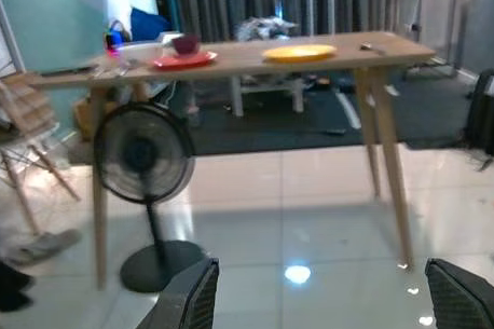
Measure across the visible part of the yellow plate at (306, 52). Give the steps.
Real size ≈ 18.6 cm
Edges: (262, 55), (335, 51)
Apparent size = √((335 - 262)² + (55 - 51)²) = 73 px
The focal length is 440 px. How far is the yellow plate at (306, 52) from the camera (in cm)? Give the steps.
Distance = focal length × real size / apparent size = 440 × 18.6 / 73 = 112.1 cm
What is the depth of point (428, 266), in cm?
11.0
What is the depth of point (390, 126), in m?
1.176
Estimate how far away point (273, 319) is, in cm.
118.6
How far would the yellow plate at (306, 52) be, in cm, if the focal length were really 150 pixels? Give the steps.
Distance = focal length × real size / apparent size = 150 × 18.6 / 73 = 38.2 cm
